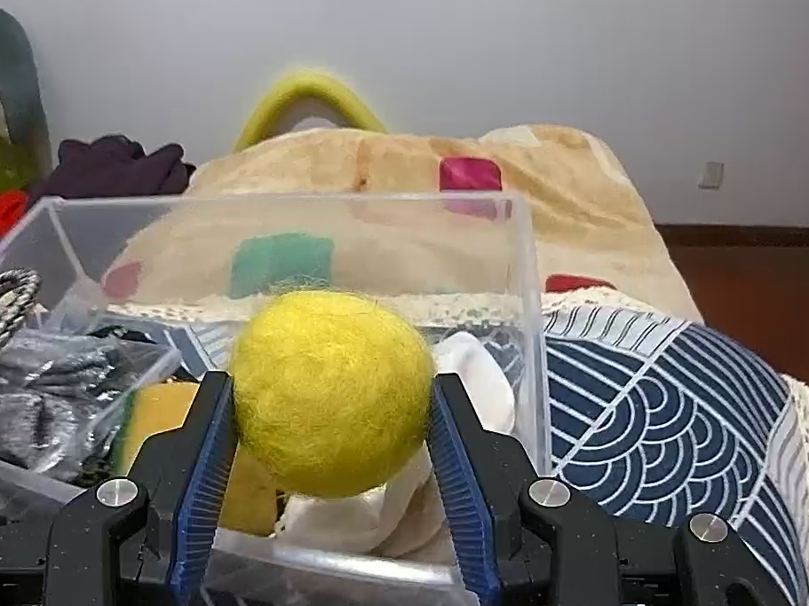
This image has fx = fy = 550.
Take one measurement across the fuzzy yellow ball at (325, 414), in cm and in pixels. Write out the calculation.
Real size ≈ 4.6 cm
Edges: (314, 495), (343, 293)
Apparent size = √((343 − 314)² + (495 − 293)²) = 204 px
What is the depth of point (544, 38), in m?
1.35
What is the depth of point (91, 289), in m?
0.31
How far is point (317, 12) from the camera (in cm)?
140.6
